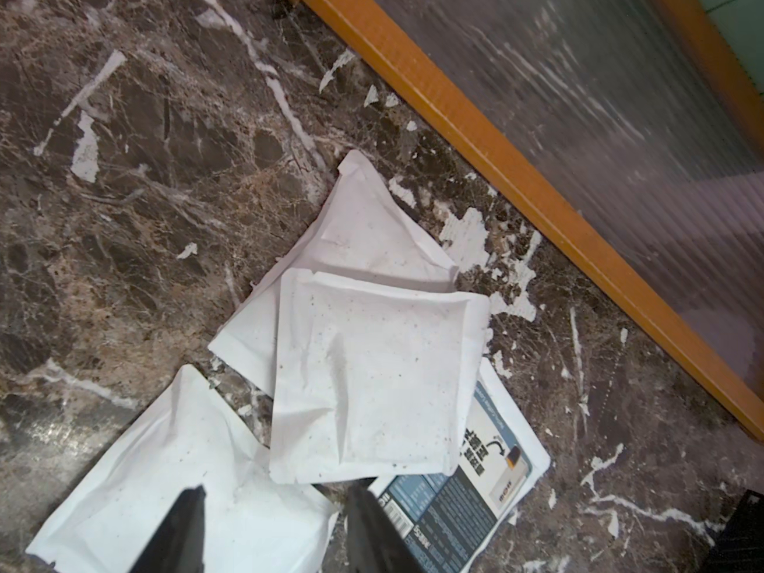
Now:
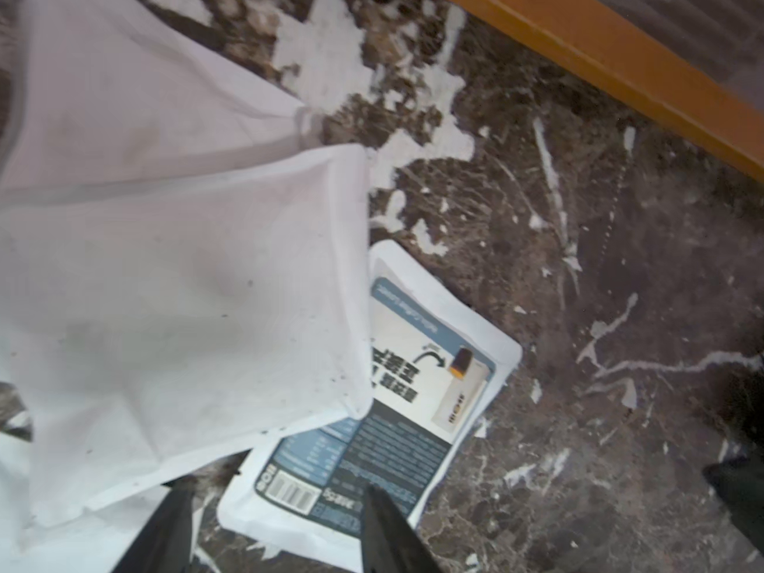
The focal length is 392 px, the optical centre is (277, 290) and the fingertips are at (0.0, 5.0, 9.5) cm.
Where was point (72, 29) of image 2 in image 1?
[358, 195]
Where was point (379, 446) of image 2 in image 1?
[454, 503]
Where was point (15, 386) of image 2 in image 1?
[254, 386]
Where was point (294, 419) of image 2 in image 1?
[415, 461]
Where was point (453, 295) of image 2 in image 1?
[516, 406]
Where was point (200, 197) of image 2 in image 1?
[404, 301]
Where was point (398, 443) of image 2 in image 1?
[466, 505]
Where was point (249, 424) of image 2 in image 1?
[393, 454]
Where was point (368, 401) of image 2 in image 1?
[455, 465]
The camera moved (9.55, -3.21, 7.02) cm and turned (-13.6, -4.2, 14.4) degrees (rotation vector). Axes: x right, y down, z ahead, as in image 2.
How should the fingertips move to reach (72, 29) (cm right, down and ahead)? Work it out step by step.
Match in image 1: (358, 195)
Lens distortion: small
Without the rotation = (358, 195) rotated by (13.6, 4.2, -14.4) degrees = (356, 63)
Parallax in x = 356 - 72 = 284 px
Pixels from centre = 356 - 277 = 79 px
Depth = (focal length × move right - pixels from centre × move ahead) / parallax = (392 × 9.55 - 79 × 7.02) / 284 = (3743.6 - 554.58) / 284 = 3189.02 / 284 = 11.2 cm
Right of the camera ≈ -5.8 cm
Down from the camera ≈ -7.0 cm
Offset = (right, down, depth) - fingertips = (-5.8, -7.0, 11.2) - (0.0, 5.0, 9.5) = (-5.8, -12.0, 1.7) cm
Between the fingers? no
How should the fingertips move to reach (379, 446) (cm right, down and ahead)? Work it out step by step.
Match in image 1: (454, 503)
Lens distortion: small
Without the rotation = (454, 503) rotated by (13.6, 4.2, -14.4) degrees = (508, 351)
Parallax in x = 508 - 379 = 129 px
Pixels from centre = 508 - 277 = 231 px
Depth = (focal length × move right - pixels from centre × move ahead) / parallax = (392 × 9.55 - 231 × 7.02) / 129 = (3743.6 - 1621.62) / 129 = 2121.98 / 129 = 16.4 cm
Right of the camera ≈ 4.3 cm
Down from the camera ≈ 6.1 cm
Offset = (right, down, depth) - fingertips = (4.3, 6.1, 16.4) - (0.0, 5.0, 9.5) = (4.3, 1.1, 6.9) cm
Between the fingers? no
